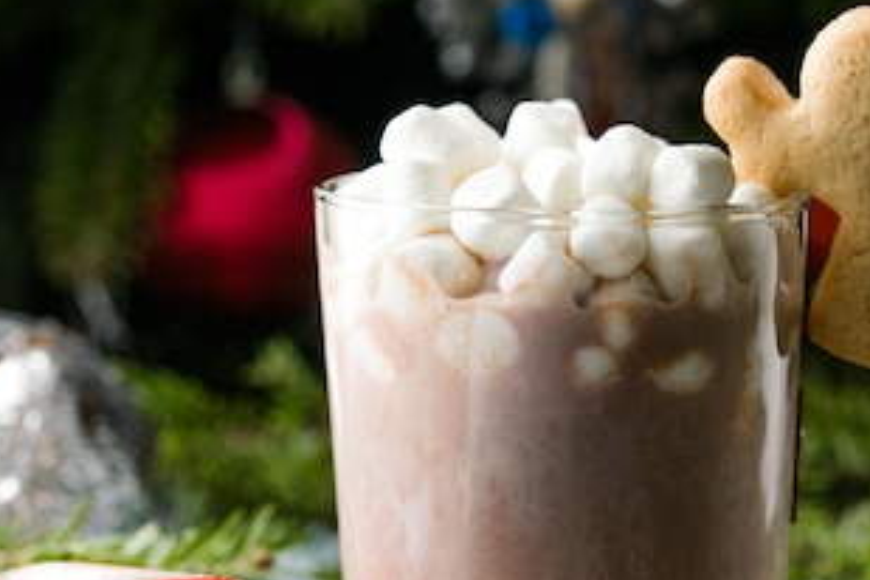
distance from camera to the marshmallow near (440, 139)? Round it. That's 0.60 meters.
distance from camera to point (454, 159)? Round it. That's 0.60 meters.
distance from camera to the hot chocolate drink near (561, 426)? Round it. That's 0.60 meters.
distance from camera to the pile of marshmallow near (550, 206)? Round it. That's 0.60 meters.
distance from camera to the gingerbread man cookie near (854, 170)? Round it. That's 0.61 meters.
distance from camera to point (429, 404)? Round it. That's 0.60 meters.
